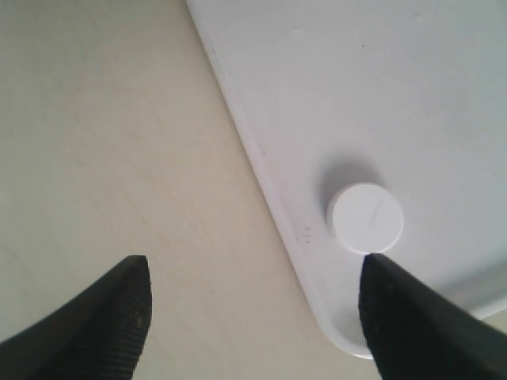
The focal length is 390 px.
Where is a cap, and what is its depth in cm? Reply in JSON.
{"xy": [365, 219], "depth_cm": 20.8}
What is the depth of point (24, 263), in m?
0.223
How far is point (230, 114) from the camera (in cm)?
23.0
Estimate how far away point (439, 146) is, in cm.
22.4
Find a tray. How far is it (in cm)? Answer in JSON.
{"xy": [411, 86], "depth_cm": 22.9}
